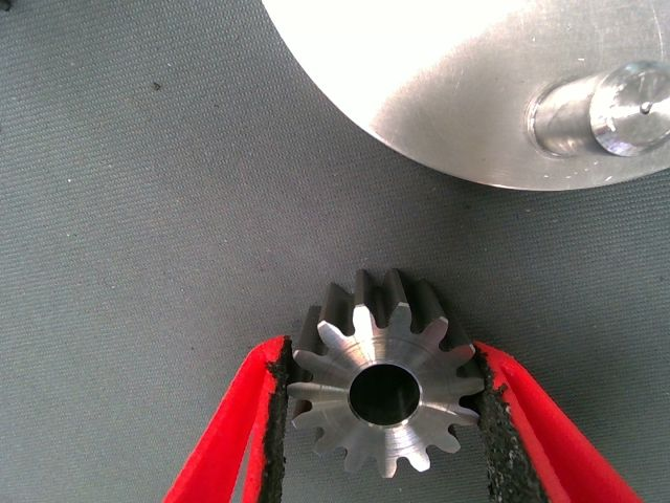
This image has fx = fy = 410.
Estimate how far the pin near (618, 104) lies from the surface at (180, 339) in the physical scene. Answer in centimeters.
Answer: 11.0
Estimate how far the surface at (172, 181) lies from the surface at (567, 119) in the physical scene. Answer in centimeters.
Answer: 8.7
Estimate how far the surface at (362, 455) lies from the surface at (351, 243) in the physical scene. Answer in centimeters.
Answer: 4.8
Estimate how far the surface at (589, 211) lies from the surface at (558, 401) in the physical scene. Answer in centimeters.
Answer: 5.2
